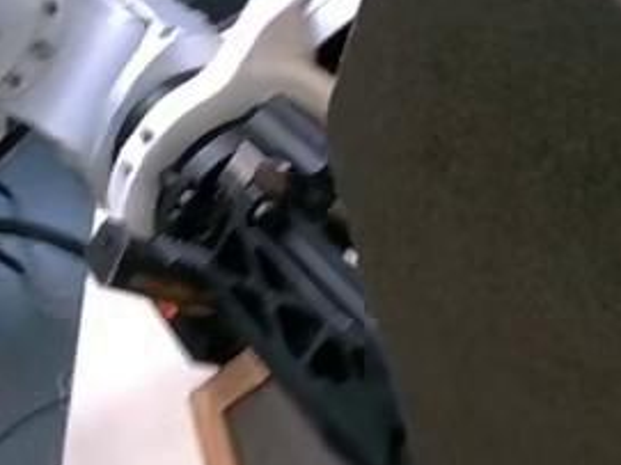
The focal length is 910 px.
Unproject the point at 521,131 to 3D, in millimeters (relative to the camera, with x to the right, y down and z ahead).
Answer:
(20, -10, 90)

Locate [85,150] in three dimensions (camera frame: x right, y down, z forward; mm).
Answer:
(-66, -24, 259)

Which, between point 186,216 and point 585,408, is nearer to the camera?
point 585,408

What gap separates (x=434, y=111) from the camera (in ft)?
0.320

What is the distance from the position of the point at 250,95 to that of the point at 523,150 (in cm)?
15.0

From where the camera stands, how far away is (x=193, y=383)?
33.2 cm

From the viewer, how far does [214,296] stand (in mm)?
208

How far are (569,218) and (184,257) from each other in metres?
0.131

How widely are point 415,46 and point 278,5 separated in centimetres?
14.5

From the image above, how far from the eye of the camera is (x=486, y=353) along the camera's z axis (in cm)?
11.0

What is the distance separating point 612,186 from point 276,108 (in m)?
0.151

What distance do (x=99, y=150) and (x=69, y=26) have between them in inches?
1.47

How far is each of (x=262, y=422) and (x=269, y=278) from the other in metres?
0.079

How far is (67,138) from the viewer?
26.1 cm

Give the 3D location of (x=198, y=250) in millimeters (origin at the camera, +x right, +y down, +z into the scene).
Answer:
(-27, 4, 214)

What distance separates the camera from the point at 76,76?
261 mm

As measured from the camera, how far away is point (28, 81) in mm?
259

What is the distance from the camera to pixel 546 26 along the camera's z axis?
8.2cm

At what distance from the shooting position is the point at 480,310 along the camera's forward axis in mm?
107
